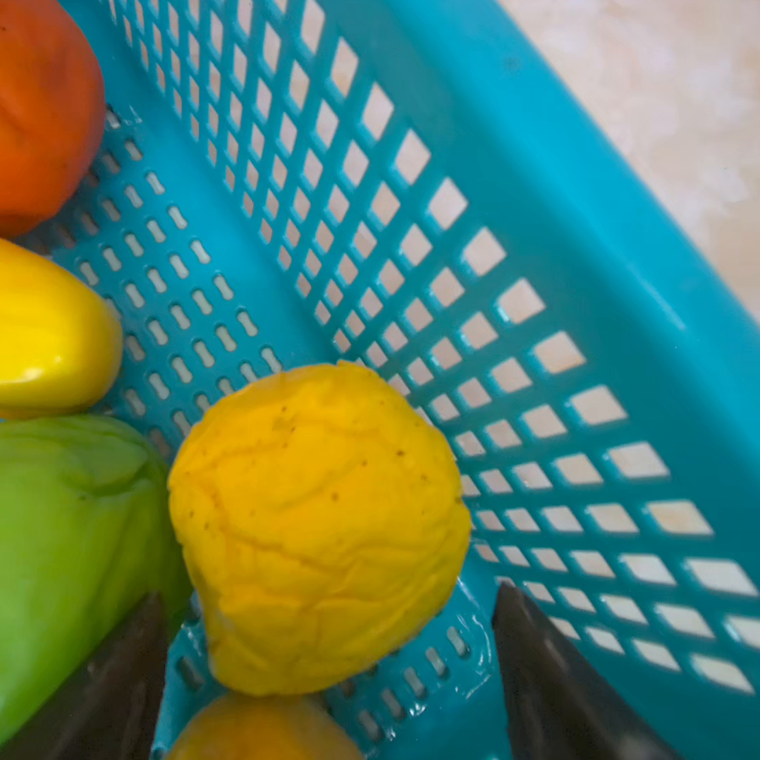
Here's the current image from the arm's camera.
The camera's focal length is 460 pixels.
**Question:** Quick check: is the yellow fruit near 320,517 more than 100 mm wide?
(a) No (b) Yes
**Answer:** a

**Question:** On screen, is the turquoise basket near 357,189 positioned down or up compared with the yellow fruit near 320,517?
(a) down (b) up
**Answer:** b

